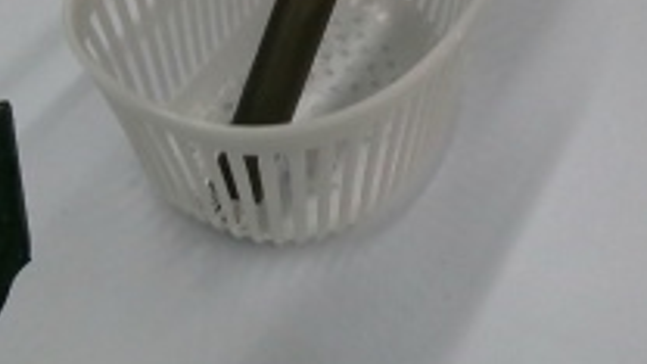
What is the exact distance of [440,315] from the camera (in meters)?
0.226

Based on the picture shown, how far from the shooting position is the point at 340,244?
236mm

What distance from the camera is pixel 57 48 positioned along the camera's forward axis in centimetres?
27.4

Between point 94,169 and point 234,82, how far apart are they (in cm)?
6.2

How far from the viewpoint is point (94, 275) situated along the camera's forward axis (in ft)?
0.755

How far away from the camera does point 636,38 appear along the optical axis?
28.0cm

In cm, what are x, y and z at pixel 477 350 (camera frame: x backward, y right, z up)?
(-22.1, 4.9, -5.3)

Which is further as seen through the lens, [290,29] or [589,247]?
[589,247]

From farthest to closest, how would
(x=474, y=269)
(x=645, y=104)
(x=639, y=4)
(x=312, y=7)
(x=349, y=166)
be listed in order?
(x=639, y=4), (x=645, y=104), (x=474, y=269), (x=312, y=7), (x=349, y=166)

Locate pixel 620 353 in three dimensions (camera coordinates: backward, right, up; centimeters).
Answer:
(-22.2, 9.4, -5.4)

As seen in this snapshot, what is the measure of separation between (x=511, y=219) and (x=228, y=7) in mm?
129

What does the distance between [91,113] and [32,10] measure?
64 mm

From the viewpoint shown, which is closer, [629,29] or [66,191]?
[66,191]

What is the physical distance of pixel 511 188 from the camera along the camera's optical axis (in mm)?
247

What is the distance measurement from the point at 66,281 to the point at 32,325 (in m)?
0.017

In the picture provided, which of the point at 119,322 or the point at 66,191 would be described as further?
the point at 66,191

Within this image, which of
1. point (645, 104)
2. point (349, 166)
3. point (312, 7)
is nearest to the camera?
point (349, 166)

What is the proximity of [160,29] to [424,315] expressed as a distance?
0.416 ft

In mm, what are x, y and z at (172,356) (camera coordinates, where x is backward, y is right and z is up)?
(-218, -48, -55)

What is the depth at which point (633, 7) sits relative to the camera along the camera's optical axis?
0.287 meters

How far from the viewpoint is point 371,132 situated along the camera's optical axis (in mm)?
168

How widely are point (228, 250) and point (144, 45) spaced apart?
7.5 centimetres

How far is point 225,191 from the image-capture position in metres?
0.199
